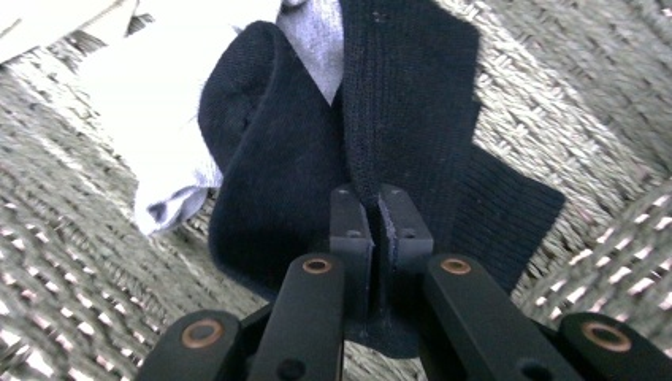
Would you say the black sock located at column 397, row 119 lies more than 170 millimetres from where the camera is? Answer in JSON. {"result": false}
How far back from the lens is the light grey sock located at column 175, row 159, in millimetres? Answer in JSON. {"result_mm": 135}
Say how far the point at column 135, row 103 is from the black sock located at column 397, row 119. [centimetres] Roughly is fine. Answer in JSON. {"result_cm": 10}
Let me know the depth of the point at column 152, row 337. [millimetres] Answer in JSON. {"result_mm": 161}
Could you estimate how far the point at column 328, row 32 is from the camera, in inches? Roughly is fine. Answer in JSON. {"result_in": 6}
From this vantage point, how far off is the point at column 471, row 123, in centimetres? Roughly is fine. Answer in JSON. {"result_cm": 15}
